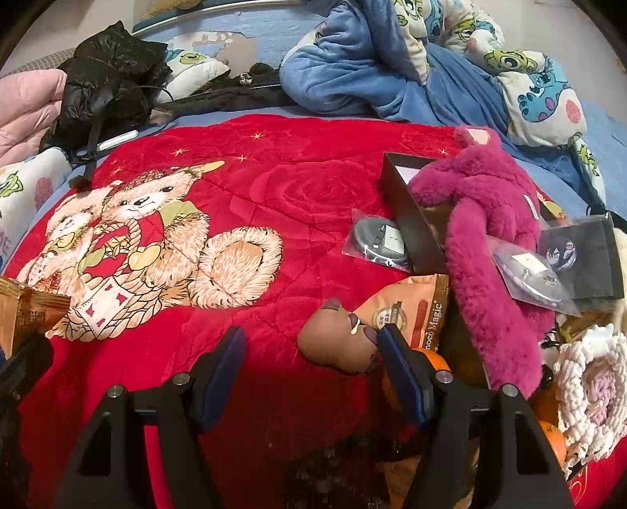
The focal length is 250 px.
In this image, the depth of the magenta plush toy located at (481, 241) is roughly 4.4in.
A straight line from the black box located at (413, 217) to point (463, 81) would be 27.8in long.
From the viewpoint of this photo, the black box located at (413, 217) is 6.7in away.
Point (284, 193) lies at roughly 9.6in from the camera.
